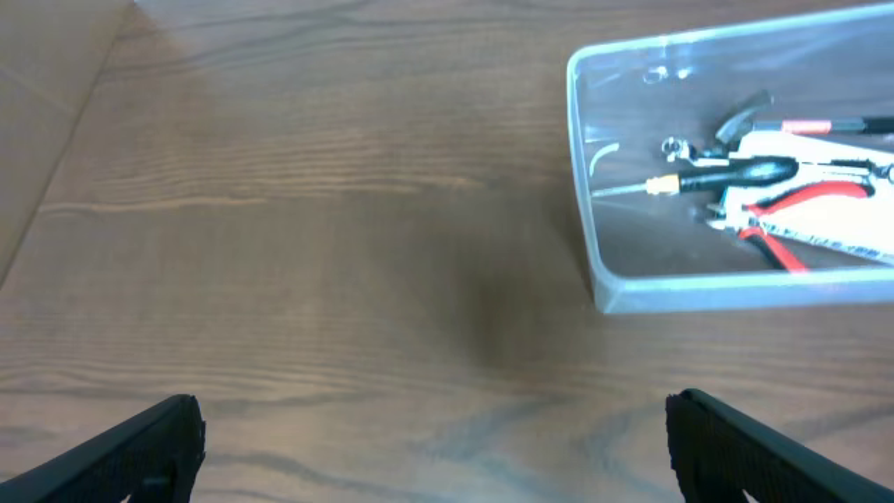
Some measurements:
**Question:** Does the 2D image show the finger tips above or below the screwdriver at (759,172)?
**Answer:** below

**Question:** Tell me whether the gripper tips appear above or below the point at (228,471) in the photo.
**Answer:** above

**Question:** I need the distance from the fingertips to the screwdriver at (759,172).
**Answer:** 0.333 metres

